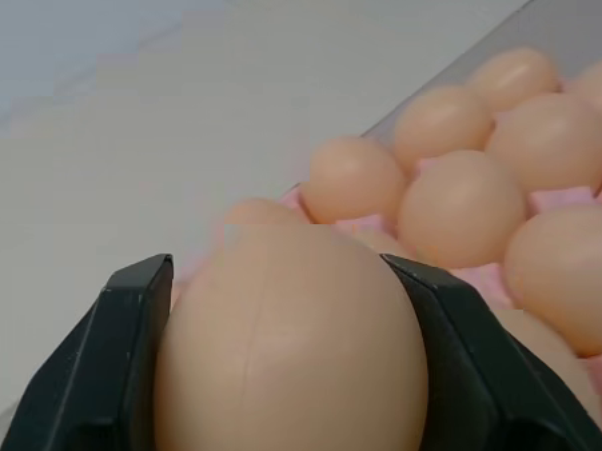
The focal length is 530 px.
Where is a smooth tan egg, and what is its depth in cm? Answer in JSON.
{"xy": [291, 366], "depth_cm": 6.8}
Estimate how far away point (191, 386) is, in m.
0.072
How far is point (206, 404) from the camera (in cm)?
7.0
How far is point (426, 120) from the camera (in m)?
0.205
